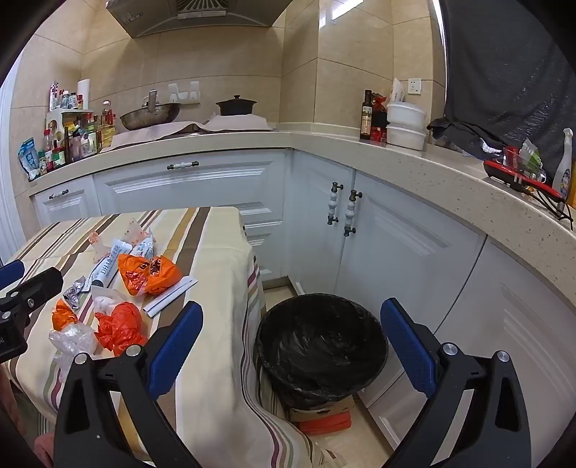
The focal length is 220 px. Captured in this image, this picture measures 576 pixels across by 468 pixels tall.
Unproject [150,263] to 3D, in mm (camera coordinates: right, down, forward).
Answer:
(-188, 29, 251)

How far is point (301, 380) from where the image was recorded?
0.390 meters

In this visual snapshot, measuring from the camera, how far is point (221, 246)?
14.71 inches

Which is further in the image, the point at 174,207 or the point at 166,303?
the point at 174,207

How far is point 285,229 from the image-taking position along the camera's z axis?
0.988 m

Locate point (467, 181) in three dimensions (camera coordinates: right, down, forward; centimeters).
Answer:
(22.9, -7.8, 21.1)

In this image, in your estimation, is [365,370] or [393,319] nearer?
[393,319]

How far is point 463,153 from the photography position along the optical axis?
1.973 ft

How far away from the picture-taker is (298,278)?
0.974 metres

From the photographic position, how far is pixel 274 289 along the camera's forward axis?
115.2cm

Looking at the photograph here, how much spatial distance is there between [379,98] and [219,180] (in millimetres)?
779

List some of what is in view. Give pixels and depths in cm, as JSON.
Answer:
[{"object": "black-lined bin", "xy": [320, 345], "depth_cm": 50.8}]

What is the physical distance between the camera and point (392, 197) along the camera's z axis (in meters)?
0.394

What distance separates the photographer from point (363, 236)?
507mm

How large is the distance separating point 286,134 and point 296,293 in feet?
2.499

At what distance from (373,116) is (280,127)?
0.588 m

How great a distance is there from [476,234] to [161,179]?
35.26 inches

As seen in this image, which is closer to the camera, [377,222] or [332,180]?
[377,222]
